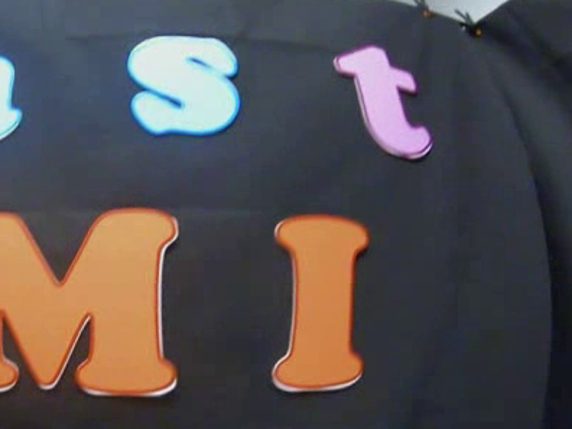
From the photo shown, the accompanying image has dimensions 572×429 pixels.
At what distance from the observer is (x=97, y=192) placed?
70.3 centimetres

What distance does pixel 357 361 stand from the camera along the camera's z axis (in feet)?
2.404

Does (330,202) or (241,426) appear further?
(330,202)

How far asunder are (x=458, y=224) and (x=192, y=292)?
53.5 cm

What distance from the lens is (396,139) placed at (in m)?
0.910

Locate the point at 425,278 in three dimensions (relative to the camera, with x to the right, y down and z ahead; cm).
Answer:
(25.3, 10.8, 82.1)

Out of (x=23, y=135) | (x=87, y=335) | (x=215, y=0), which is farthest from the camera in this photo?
(x=215, y=0)

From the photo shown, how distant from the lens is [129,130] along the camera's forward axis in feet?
2.472

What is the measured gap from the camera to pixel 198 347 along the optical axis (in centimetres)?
66.2

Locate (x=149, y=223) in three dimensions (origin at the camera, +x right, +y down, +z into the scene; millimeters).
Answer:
(-204, 14, 697)

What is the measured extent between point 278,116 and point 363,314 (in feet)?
1.320

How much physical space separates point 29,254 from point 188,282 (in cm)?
24.8

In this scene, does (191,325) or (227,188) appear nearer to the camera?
(191,325)

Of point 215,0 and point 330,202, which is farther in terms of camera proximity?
point 215,0

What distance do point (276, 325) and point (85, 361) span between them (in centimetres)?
29.6

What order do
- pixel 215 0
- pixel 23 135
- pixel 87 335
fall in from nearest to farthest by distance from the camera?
pixel 87 335 → pixel 23 135 → pixel 215 0

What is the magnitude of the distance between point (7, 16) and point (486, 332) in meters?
1.154

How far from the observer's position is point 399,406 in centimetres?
73.4

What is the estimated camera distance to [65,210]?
68.0 cm

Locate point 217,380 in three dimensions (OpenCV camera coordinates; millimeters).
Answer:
(-93, 278, 655)

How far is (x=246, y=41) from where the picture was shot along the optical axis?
2.935ft

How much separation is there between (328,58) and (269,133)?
0.275 metres

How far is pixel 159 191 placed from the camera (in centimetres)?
72.9
